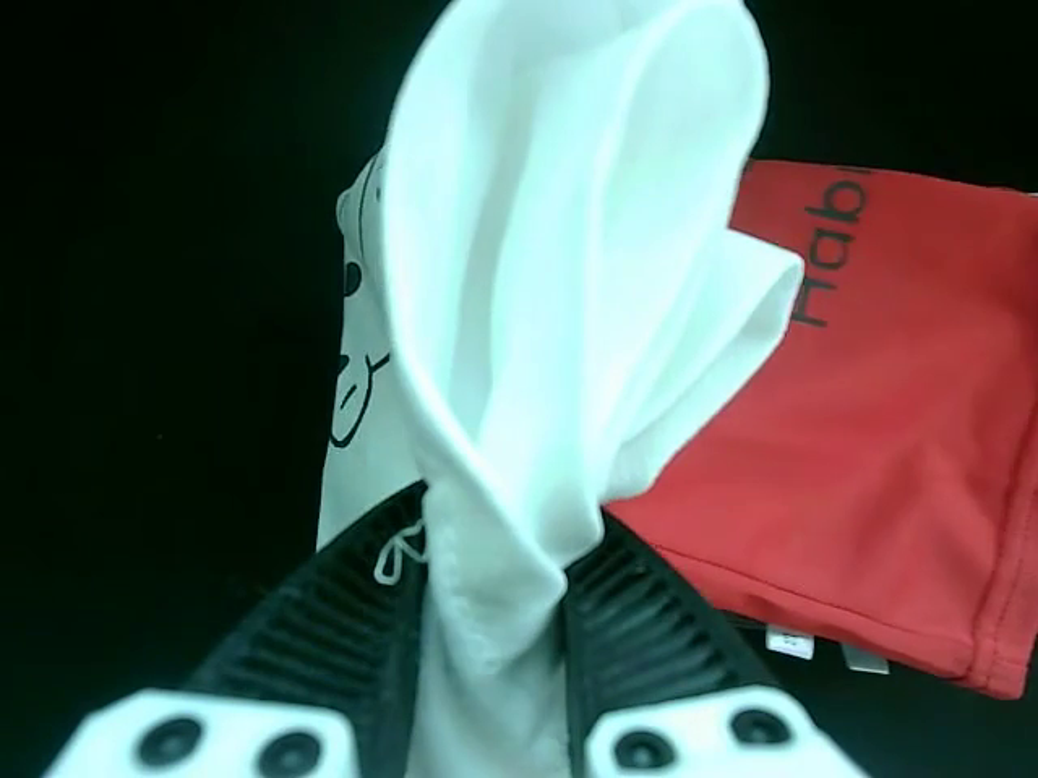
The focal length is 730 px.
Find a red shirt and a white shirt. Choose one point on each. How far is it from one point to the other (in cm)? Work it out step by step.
Red shirt: pixel (883, 420), depth ≈ 22.7 cm
White shirt: pixel (560, 307), depth ≈ 11.8 cm
Difference across the image ≈ 10.9 cm
Depth difference = 22.7 - 11.8 = 10.9 cm
Total distance = √(difference across the image² + depth difference²) = √(10.9² + 10.9²) = 15.4 cm
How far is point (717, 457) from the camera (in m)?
0.22
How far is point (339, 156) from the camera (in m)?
0.28
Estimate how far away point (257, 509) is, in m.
0.27
